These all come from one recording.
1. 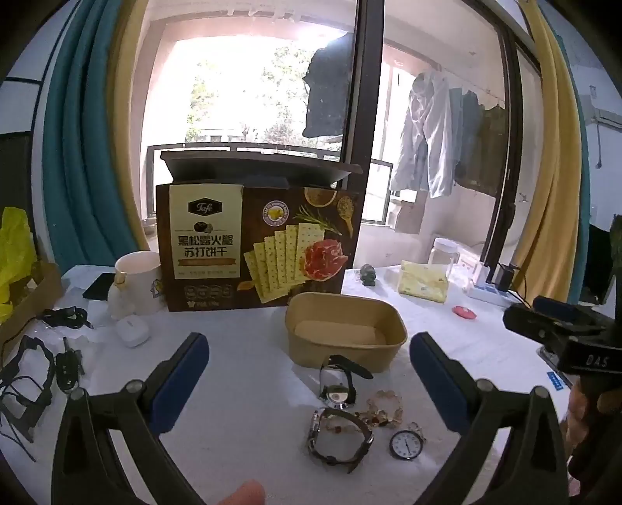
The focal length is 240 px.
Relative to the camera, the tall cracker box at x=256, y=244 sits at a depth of 36cm.
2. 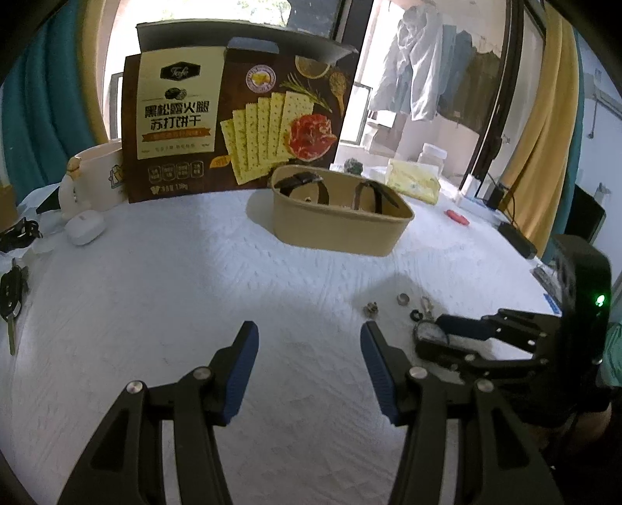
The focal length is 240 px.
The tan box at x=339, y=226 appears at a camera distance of 24cm.
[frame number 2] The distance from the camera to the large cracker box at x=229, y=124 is 26cm.
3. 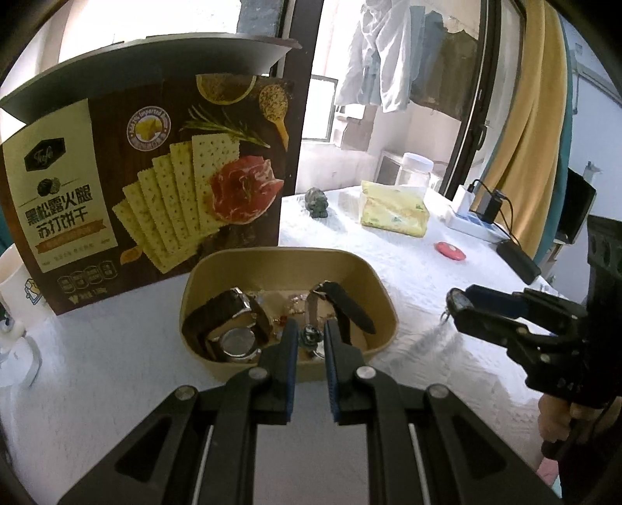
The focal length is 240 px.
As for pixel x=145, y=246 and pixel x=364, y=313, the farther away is pixel x=145, y=246.
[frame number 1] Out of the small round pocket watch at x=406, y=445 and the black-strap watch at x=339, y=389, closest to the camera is the small round pocket watch.
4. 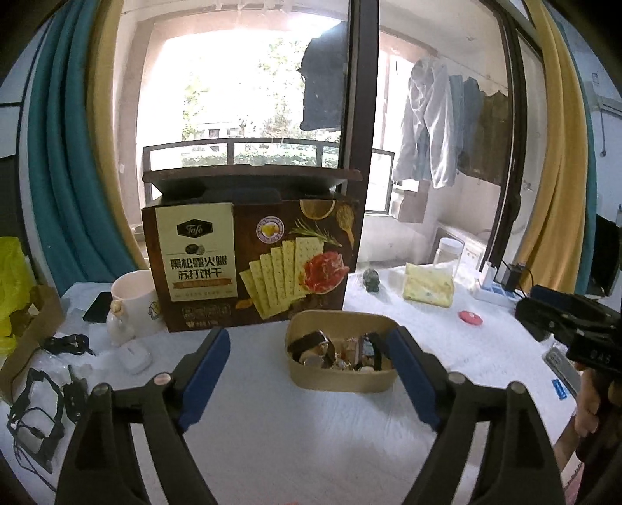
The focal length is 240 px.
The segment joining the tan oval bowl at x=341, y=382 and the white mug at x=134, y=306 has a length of 33cm.
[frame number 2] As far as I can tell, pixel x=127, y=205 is 26cm from the camera.
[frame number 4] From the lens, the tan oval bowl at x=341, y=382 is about 27cm away.
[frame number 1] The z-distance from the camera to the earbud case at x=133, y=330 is 27cm.
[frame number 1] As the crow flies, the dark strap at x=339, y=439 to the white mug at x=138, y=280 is 36cm.
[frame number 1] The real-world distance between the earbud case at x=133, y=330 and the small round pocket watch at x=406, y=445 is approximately 38cm.
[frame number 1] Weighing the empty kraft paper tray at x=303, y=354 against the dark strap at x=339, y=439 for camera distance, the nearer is the dark strap.
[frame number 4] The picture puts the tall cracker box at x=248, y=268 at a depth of 35cm.
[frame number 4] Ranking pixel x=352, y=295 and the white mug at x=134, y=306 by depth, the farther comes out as pixel x=352, y=295.
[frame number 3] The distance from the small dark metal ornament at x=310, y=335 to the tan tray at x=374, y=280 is 11cm.
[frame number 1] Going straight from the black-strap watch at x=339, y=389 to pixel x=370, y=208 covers 230cm.
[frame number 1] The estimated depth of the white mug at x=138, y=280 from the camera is 31cm.
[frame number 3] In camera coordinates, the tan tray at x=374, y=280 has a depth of 22cm.
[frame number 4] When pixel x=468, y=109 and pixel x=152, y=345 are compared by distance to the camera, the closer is pixel x=152, y=345.
